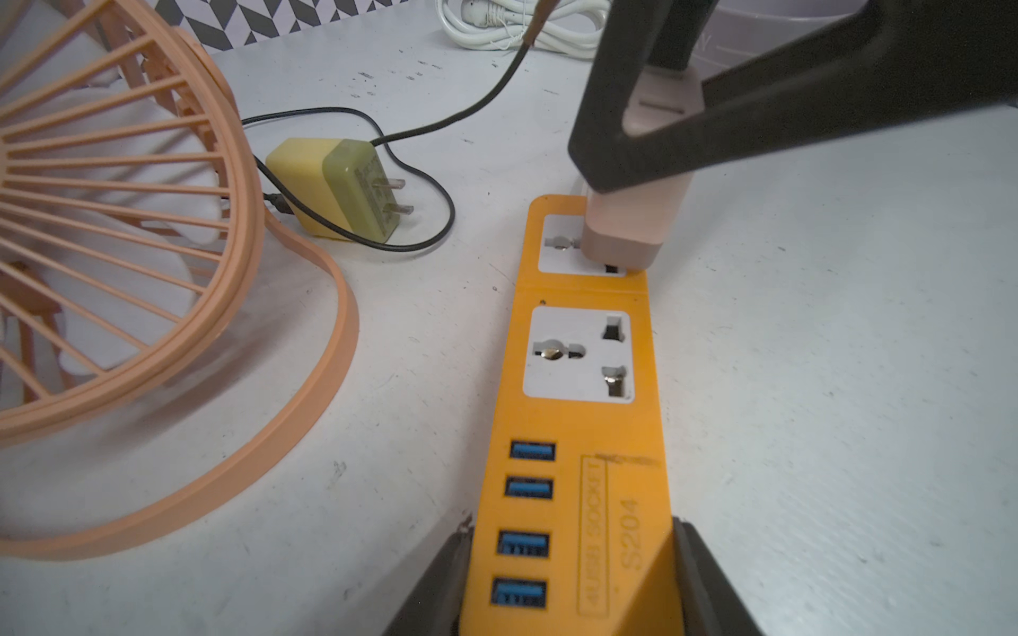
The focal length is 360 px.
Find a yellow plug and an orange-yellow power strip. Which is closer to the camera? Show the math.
Yellow plug: pixel (330, 170), depth ≈ 17.1 cm
Orange-yellow power strip: pixel (574, 548), depth ≈ 8.8 cm
Compare the depths: 8.8 < 17.1
Closer to the camera: orange-yellow power strip
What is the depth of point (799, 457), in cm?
12.9
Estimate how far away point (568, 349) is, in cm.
12.0
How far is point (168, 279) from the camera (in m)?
0.122
